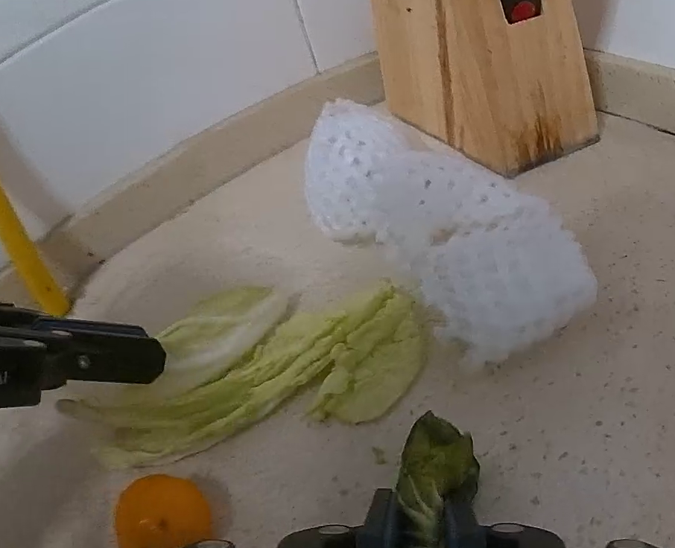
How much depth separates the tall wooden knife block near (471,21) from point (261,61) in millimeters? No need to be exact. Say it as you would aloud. One hundred forty-two millimetres.
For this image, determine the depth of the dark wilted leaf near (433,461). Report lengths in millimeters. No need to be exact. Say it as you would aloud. One hundred forty-one millimetres.
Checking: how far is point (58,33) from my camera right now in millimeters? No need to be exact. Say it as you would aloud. Three hundred twenty-four millimetres.
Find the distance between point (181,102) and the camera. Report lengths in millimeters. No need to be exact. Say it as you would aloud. Three hundred ninety-four millimetres.
